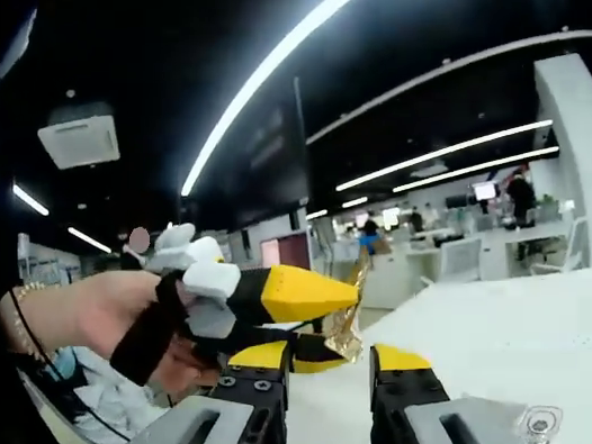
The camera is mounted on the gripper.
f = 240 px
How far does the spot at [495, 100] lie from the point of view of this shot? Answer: 243.2 cm.
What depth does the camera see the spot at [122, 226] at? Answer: 427.8 cm.
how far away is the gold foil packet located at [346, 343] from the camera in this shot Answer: 11.5 cm.
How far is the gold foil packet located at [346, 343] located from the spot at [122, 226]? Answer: 572.9 cm.
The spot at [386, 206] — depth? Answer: 497.6 cm.
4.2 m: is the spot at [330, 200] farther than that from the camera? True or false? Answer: True.
